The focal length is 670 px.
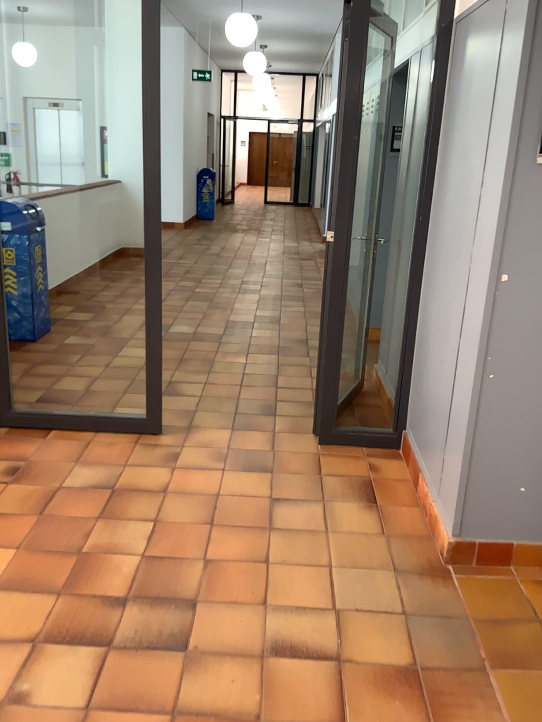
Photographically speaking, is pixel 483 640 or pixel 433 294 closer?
pixel 483 640

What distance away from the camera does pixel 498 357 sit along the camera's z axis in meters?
2.46

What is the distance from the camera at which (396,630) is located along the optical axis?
7.60 feet

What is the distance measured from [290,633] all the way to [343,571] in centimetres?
42

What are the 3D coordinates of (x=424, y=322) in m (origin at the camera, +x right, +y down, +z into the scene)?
(0.77, -0.19, 3.38)

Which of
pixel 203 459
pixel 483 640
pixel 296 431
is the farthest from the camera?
pixel 296 431

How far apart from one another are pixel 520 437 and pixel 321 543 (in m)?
0.91

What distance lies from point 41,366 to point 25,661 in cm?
285

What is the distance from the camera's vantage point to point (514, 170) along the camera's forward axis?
7.46 feet

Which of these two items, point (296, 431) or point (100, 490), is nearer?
point (100, 490)

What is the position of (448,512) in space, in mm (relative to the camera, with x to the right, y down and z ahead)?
(718, 611, 2717)

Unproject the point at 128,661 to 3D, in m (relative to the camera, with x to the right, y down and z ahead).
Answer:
(-0.45, 0.95, 2.12)

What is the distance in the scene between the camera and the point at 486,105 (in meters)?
2.47

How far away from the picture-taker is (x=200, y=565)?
262 centimetres

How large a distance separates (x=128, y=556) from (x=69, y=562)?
224 mm

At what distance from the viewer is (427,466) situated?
3.20 meters

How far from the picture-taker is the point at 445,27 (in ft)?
9.75

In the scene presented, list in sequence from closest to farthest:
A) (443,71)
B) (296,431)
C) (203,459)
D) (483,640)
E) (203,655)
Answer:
(203,655) → (483,640) → (443,71) → (203,459) → (296,431)

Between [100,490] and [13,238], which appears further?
[13,238]

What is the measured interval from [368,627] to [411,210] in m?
2.10

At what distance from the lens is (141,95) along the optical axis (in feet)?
13.7

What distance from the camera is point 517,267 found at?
236cm

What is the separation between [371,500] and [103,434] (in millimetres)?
1520
